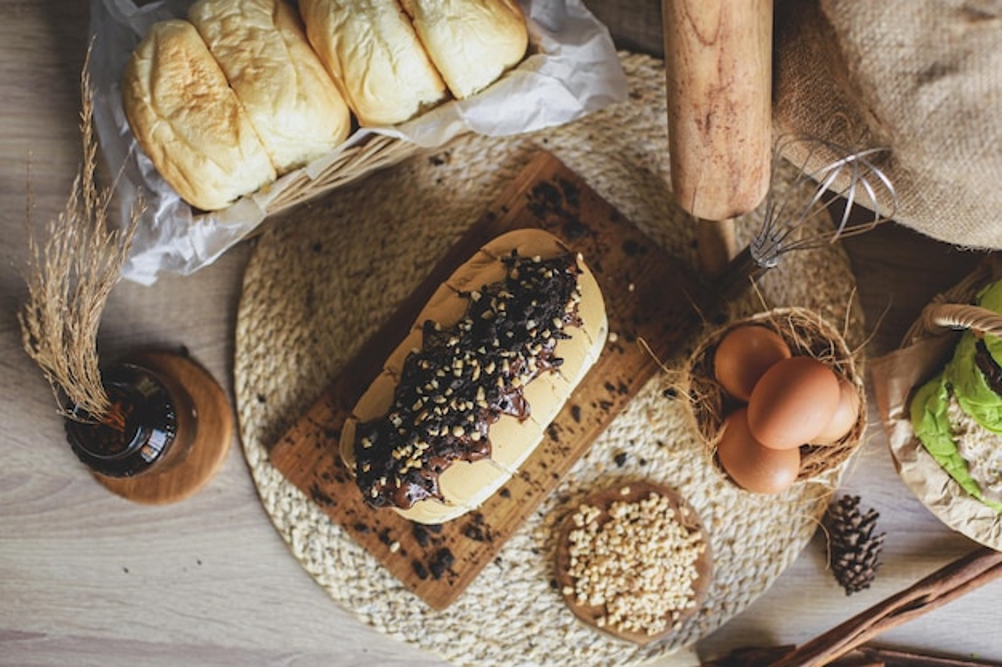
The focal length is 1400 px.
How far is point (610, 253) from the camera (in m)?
0.88
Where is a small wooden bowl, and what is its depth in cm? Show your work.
Location: (604, 517)
Edges: (613, 635), (652, 482)
Span in the image = sqrt((652 - 613)**2 + (635 - 482)**2) = 158 px
True span ~ 9.9 cm
Distance from the camera = focal length * true span / span in the image = 1400 * 9.9 / 158 = 87.7 cm
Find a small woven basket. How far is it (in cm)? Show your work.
Location: (799, 343)
Edges: (682, 376), (863, 387)
Span in the image = sqrt((863 - 682)**2 + (387 - 376)**2) = 181 px
True span ~ 10.9 cm
Distance from the camera = focal length * true span / span in the image = 1400 * 10.9 / 181 = 84.3 cm
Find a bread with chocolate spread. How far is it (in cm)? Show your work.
Location: (477, 379)
Edges: (378, 504), (573, 255)
Span in the image = sqrt((573 - 378)**2 + (504 - 255)**2) = 316 px
True span ~ 18.4 cm
Distance from the camera = focal length * true span / span in the image = 1400 * 18.4 / 316 = 81.5 cm
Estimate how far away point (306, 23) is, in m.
0.83
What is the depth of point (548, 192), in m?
0.88
